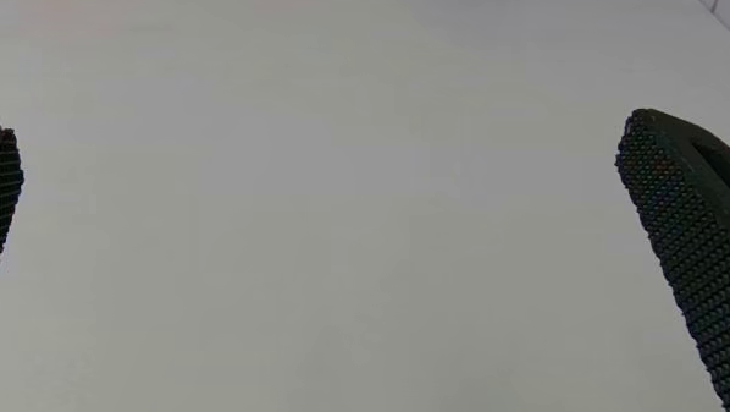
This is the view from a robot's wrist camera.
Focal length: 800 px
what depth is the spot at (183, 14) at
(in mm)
454
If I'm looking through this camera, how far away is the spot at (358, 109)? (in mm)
387
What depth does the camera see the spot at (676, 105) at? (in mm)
399
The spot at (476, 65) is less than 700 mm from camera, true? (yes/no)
yes
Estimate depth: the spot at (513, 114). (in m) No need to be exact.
0.39
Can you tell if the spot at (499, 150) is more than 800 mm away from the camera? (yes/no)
no
